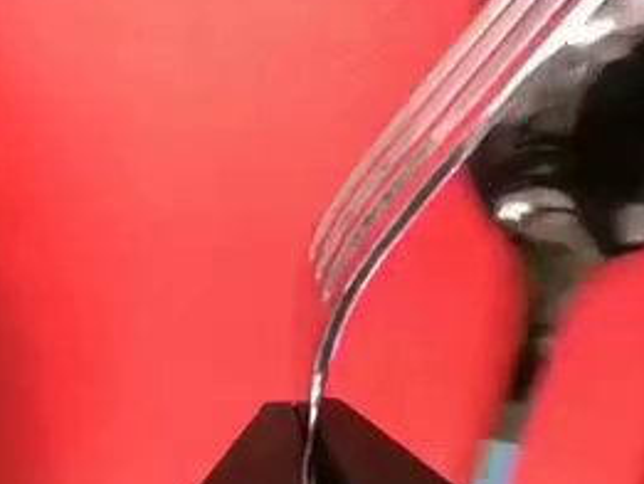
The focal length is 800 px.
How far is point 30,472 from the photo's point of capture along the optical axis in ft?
0.51

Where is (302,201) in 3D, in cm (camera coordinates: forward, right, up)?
(13.2, -0.4, 0.7)

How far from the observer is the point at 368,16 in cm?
12.5

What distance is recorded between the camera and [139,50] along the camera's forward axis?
0.13 meters

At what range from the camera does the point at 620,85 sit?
11.6 centimetres

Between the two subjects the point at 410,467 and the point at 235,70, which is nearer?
the point at 410,467

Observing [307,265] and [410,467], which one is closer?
[410,467]

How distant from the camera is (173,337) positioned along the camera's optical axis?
142mm

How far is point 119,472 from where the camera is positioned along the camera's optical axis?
0.15 metres

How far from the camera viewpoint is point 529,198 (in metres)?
0.12

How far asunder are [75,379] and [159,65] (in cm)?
6.1

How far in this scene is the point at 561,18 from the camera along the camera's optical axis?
4.55 inches

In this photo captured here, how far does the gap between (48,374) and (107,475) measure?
0.02 metres

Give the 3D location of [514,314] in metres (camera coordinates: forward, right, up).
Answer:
(0.130, 0.030, -0.012)

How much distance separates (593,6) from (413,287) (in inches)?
1.89

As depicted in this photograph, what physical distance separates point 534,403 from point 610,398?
1.2cm

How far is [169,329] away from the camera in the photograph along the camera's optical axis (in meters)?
0.14

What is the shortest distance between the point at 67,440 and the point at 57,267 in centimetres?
3.5

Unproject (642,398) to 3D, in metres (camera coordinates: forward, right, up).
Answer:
(0.131, 0.050, -0.025)

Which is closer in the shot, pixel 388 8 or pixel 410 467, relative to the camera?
pixel 410 467
